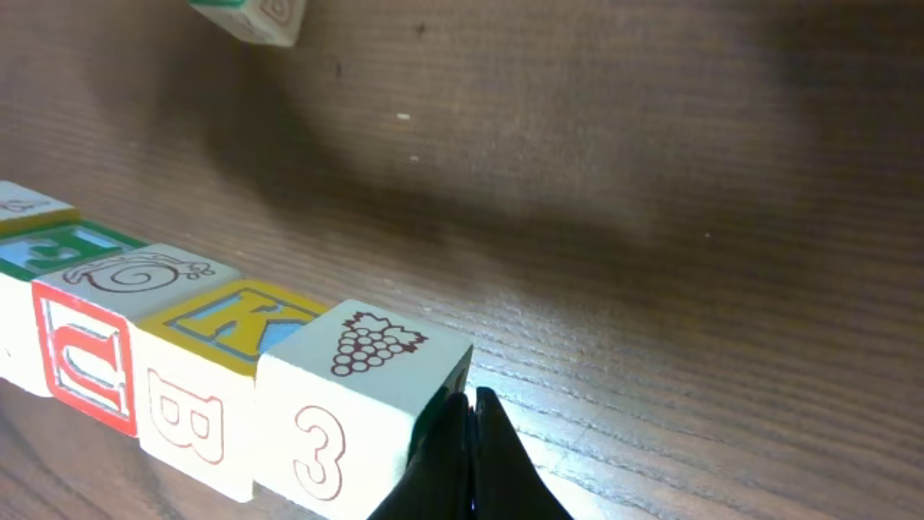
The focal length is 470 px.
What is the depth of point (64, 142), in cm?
23.9
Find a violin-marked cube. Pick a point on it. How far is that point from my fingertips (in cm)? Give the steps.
Where the fingertips would meet: pixel (456, 430), depth ≈ 9.5 cm
Violin-marked cube: pixel (204, 344), depth ≈ 9.2 cm
Forward = object depth - fingertip depth = 9.2 - 9.5 = -0.3 cm
Right of the fingertips ≈ -5.0 cm
Down from the fingertips ≈ -1.8 cm
Distance = √(forward² + right² + down²) = √((-0.3)² + (-5.0)² + (-1.8)²) = 5.3 cm
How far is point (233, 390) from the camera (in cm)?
8.7
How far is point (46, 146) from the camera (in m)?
0.243
